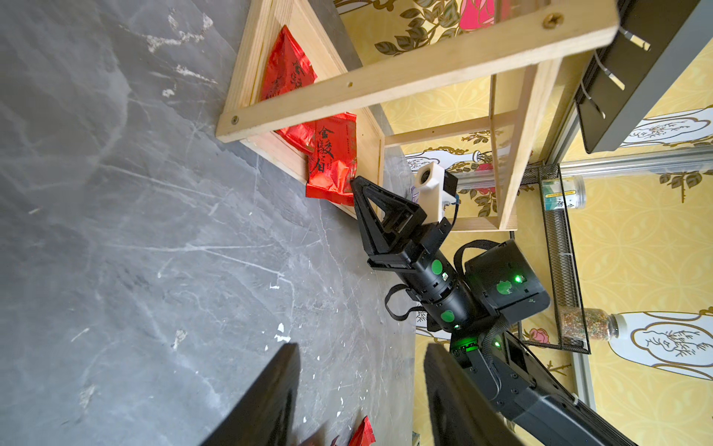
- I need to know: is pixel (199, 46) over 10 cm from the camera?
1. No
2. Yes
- 2
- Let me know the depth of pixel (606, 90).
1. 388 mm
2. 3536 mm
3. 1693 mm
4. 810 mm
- 1
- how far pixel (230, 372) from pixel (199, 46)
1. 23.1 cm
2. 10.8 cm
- 1
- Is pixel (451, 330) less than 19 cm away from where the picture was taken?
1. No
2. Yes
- 1
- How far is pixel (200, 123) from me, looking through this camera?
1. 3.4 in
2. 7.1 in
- 2
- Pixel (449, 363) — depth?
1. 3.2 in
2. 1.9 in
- 1
